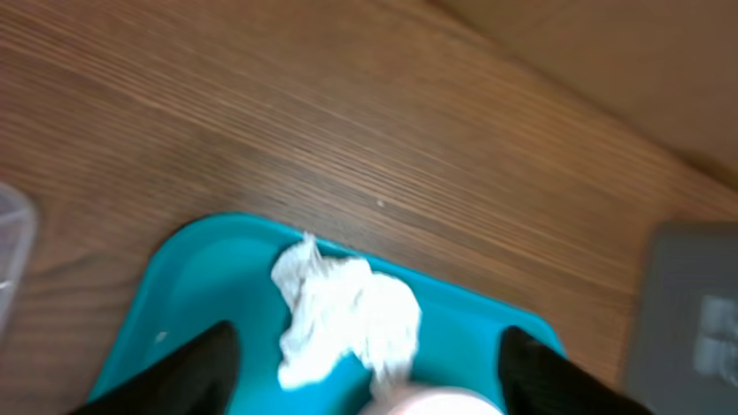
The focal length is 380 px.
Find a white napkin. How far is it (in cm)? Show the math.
Location: (354, 309)
Endpoints: (291, 311), (419, 324)
Apparent size = sqrt((419 - 291)^2 + (324 - 311)^2) = 129 px
Real size ≈ 8.6 cm
Depth = focal length * real size / apparent size = 380 * 8.6 / 129 = 25.3 cm
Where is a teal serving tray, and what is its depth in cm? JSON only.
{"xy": [205, 284], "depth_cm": 22.1}
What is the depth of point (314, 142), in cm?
25.4
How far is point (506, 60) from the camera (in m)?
0.32
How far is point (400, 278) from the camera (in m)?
0.26
